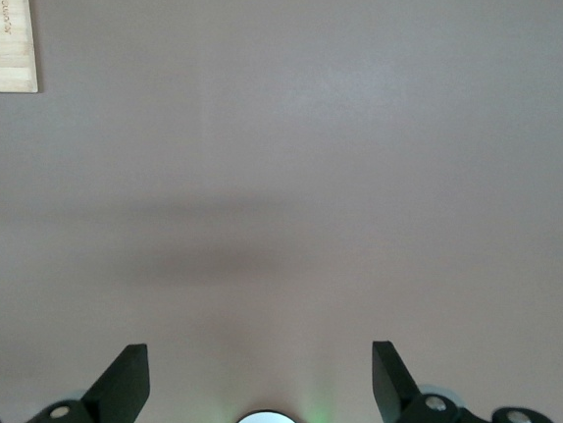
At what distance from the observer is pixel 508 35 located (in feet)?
1.885

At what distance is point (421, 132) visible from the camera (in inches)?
23.94

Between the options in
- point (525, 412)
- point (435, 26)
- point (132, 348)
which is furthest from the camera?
point (435, 26)

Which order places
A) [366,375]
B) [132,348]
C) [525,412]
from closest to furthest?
[525,412] → [132,348] → [366,375]

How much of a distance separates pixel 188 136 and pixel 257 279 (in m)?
0.268

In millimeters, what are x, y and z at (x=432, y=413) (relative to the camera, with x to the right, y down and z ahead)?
(40, 53, 99)

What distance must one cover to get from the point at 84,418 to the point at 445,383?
2.430ft

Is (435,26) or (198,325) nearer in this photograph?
(435,26)

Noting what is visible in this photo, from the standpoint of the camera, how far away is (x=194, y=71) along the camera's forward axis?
0.599 m

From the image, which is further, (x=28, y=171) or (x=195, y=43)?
(x=28, y=171)

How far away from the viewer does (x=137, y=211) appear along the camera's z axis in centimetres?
64.7

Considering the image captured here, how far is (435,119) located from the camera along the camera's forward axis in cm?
60.3

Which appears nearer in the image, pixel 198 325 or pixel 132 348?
pixel 132 348

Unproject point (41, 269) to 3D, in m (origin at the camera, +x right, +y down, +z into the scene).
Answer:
(-0.425, 0.103, 0.673)

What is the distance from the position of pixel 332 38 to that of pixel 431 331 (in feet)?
1.729

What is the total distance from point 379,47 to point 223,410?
69.9 cm

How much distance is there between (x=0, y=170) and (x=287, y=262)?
51.1 centimetres

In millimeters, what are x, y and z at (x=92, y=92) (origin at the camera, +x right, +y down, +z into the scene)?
(-304, -191, 610)

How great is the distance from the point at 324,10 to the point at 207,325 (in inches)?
22.10

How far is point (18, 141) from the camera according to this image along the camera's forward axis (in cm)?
62.9

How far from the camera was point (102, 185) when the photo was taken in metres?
0.640

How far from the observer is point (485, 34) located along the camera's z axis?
0.576 m

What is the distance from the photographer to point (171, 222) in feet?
2.132
